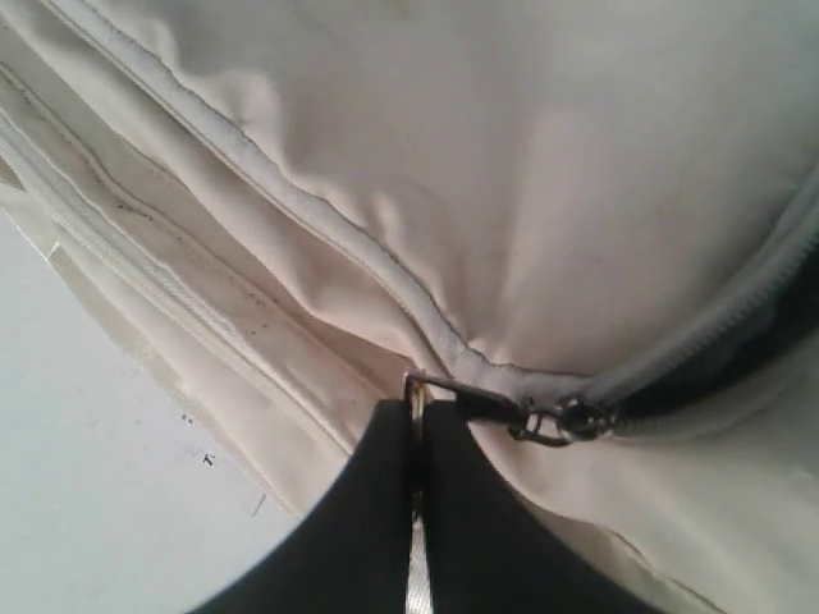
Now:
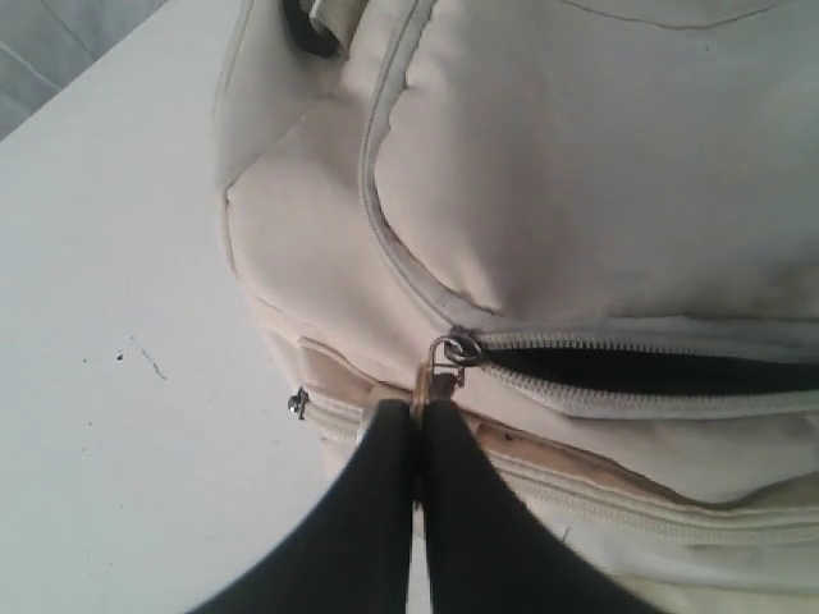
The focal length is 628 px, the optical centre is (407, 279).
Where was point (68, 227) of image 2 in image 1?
out of view
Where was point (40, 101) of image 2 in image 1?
out of view
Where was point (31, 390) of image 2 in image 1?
out of view
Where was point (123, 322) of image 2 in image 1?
out of view
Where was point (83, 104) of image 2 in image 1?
out of view
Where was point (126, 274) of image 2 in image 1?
out of view
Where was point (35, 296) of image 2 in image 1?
out of view
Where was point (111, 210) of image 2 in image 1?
out of view
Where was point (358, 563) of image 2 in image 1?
on the gripper
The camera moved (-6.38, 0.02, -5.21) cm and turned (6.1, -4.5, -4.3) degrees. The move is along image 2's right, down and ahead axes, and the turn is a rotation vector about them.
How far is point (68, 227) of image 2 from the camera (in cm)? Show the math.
Same point in image 1: out of view, so can't triangulate
Depth by eye ≈ 47.4 cm
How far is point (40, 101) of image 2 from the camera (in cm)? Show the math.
Same point in image 1: out of view, so can't triangulate
Depth by eye ≈ 57.5 cm
